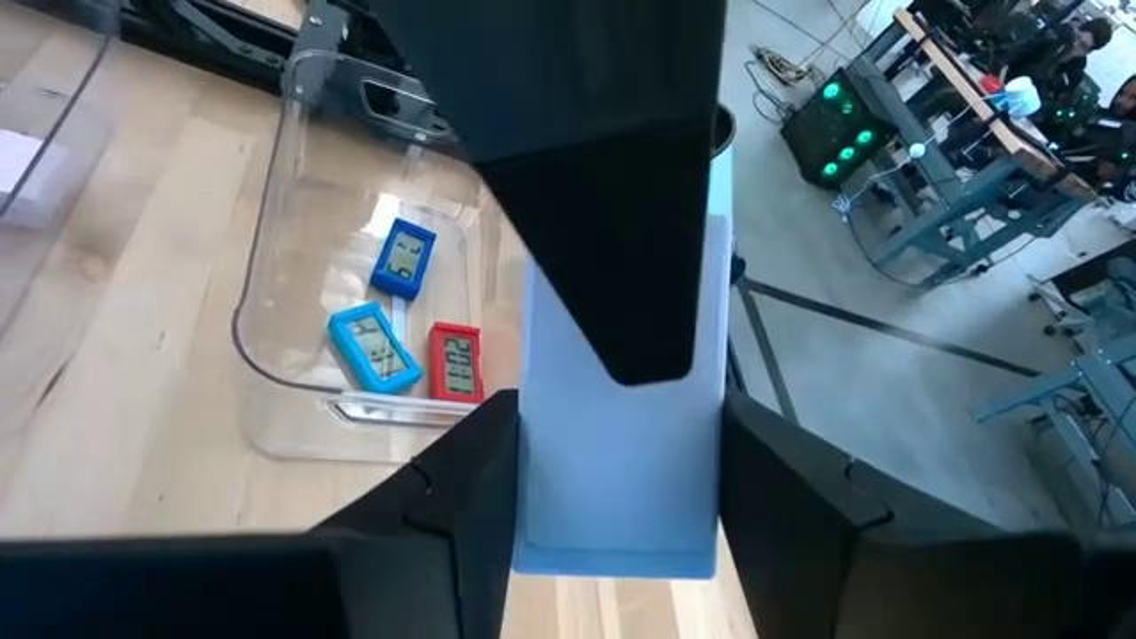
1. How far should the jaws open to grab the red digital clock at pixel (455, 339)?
approx. 3.5 cm
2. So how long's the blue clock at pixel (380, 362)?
approx. 6.4 cm
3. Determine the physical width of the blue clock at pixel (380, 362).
approx. 3.5 cm
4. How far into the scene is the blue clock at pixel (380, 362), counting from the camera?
approx. 37.7 cm
